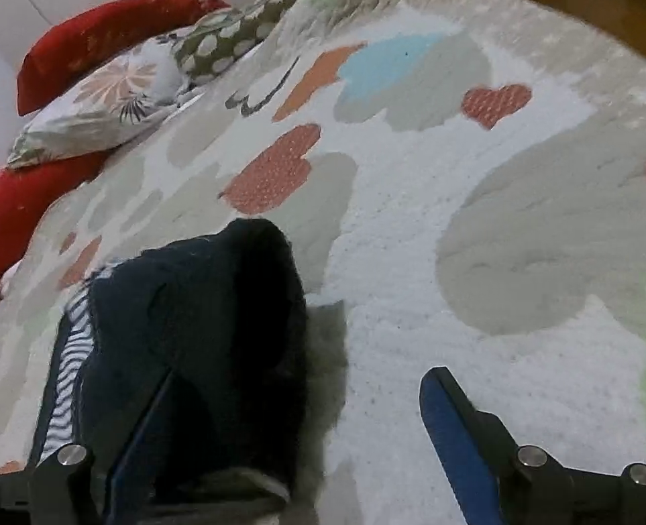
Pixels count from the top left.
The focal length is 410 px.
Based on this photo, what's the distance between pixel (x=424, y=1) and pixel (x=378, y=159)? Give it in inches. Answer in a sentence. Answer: Between pixel (x=424, y=1) and pixel (x=378, y=159), the distance is 10.1 in.
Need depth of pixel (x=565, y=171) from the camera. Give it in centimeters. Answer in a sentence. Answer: From where the picture was taken, pixel (x=565, y=171) is about 16.1 cm away.
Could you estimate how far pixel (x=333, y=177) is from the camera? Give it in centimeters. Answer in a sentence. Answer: Pixel (x=333, y=177) appears at a camera distance of 25.1 cm.
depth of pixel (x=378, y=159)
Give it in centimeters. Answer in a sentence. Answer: Pixel (x=378, y=159) sits 23.9 cm from the camera.
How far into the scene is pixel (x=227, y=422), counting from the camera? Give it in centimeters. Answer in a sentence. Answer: Measured from the camera, pixel (x=227, y=422) is 12.1 cm away.
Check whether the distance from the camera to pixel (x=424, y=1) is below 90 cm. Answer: yes
